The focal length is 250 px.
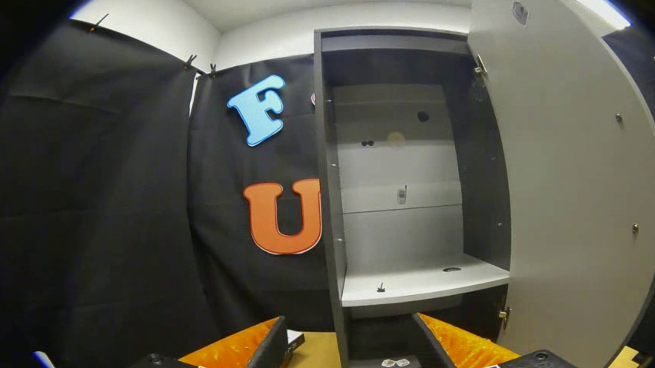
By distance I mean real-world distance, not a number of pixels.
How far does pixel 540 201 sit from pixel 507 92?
23.6 centimetres

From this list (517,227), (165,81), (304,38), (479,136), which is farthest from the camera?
(304,38)

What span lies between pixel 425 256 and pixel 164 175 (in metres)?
0.926

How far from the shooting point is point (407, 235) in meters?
0.619

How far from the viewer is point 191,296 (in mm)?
735

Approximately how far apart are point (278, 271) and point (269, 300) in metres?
0.134

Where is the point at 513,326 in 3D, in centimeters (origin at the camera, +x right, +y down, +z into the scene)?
(35.6, 30.2, 29.2)

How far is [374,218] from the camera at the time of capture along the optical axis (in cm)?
63.9

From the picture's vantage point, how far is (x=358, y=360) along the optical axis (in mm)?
385

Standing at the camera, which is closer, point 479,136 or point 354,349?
point 354,349

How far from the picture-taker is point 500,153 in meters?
0.405

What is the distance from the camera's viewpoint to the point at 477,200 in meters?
0.521

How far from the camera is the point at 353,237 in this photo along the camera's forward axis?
2.095ft

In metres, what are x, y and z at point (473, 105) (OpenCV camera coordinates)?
(0.344, -0.230, 0.495)

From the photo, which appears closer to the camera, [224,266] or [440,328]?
[440,328]

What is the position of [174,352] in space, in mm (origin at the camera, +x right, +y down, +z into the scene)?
(-605, 666, 568)

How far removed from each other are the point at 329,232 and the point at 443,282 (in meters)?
0.245

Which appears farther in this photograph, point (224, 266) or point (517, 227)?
point (224, 266)

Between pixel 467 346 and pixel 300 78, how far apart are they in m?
1.129

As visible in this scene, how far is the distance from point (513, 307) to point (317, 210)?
0.675 m

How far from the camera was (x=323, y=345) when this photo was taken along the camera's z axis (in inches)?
25.04

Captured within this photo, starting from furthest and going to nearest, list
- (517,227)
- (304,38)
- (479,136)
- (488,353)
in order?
(304,38) → (479,136) → (517,227) → (488,353)

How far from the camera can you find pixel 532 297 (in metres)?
0.266
